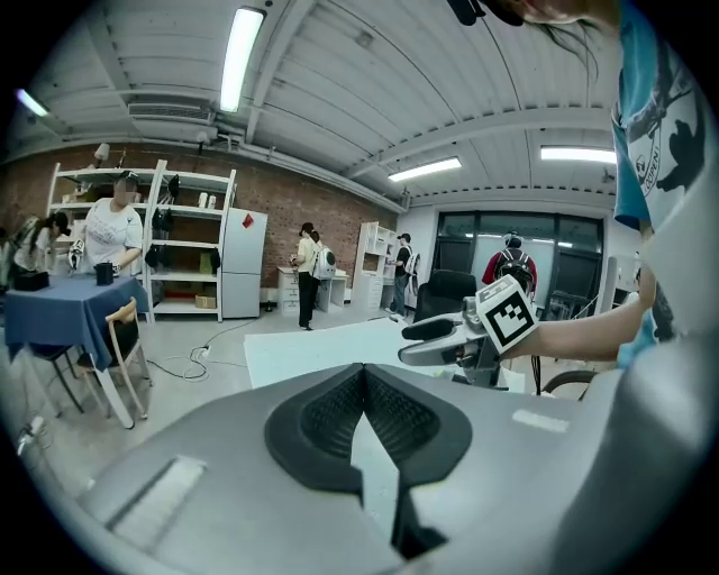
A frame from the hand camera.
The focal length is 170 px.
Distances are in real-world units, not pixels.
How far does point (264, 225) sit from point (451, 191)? ~12.1 ft
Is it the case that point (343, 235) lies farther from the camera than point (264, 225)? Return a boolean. true
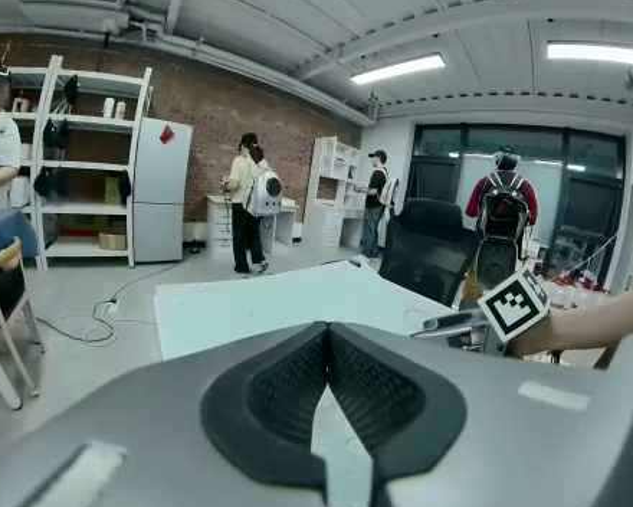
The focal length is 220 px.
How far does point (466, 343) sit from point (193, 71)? ~11.2 ft
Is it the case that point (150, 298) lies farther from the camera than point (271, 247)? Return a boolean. false
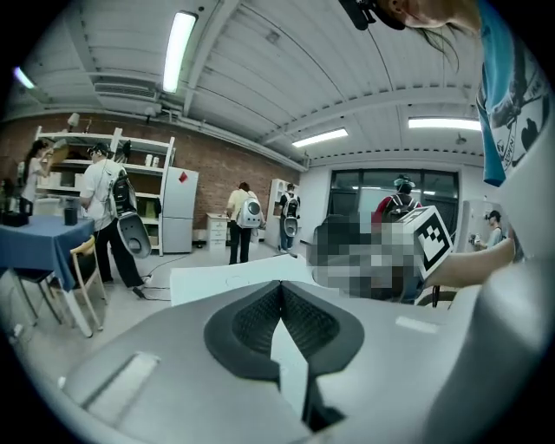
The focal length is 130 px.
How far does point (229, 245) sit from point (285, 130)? ~9.3 ft
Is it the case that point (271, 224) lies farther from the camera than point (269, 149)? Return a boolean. true
